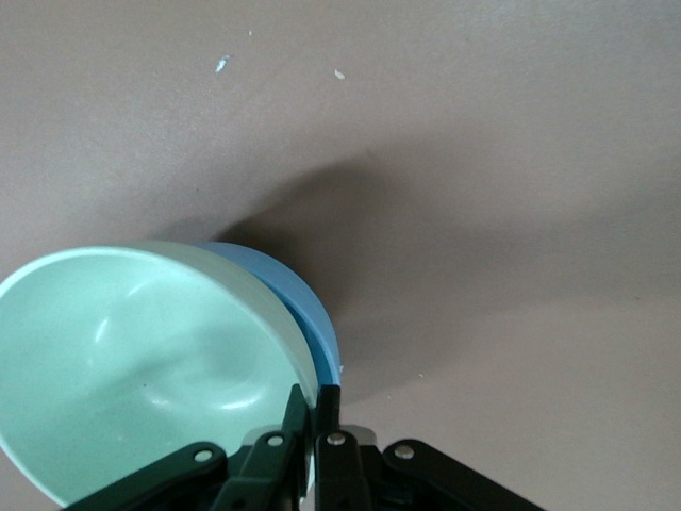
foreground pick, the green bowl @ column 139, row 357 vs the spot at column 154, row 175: the green bowl @ column 139, row 357
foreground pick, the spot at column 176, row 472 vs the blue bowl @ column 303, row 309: the spot at column 176, row 472
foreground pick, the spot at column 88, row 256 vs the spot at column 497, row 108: the spot at column 88, row 256
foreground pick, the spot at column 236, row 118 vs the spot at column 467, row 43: the spot at column 467, row 43
